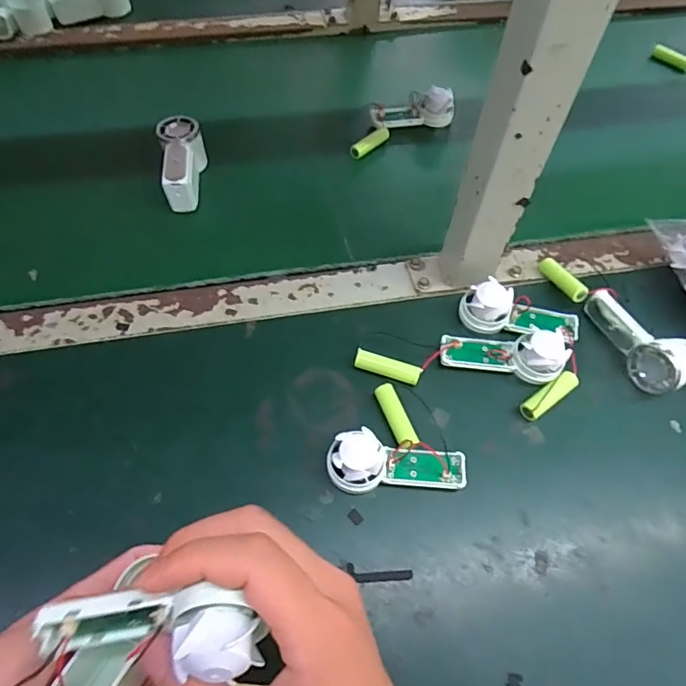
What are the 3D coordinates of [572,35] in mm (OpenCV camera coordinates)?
(122, -163, 267)

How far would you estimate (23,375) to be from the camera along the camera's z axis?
14.70 inches

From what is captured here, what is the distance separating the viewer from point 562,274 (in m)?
0.434

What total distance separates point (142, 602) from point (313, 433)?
18.1 centimetres

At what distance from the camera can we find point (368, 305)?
1.405 ft

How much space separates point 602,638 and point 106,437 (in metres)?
0.345

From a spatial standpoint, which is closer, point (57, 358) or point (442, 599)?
point (442, 599)

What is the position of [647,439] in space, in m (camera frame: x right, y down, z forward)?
(0.228, 0.072, 0.377)

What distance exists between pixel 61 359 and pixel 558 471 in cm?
37.7

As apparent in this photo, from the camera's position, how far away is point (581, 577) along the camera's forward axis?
0.324m

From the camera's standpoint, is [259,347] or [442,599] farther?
[259,347]

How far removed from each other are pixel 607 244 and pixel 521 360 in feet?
0.586

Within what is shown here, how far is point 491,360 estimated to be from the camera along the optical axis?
0.393 meters

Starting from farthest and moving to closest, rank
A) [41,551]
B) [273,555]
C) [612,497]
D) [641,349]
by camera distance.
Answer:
[641,349]
[612,497]
[41,551]
[273,555]

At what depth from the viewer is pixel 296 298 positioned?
42.9 centimetres

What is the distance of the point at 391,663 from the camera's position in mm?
294

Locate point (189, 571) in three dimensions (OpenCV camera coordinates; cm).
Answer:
(-5.6, 8.3, 18.3)

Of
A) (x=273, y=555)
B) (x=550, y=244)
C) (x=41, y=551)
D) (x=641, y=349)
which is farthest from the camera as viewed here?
(x=550, y=244)

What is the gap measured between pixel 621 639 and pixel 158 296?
0.412 metres

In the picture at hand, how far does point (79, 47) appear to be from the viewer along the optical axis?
25.01 inches

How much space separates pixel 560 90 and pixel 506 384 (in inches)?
8.12

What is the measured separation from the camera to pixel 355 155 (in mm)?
535

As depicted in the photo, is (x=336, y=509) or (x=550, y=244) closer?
(x=336, y=509)
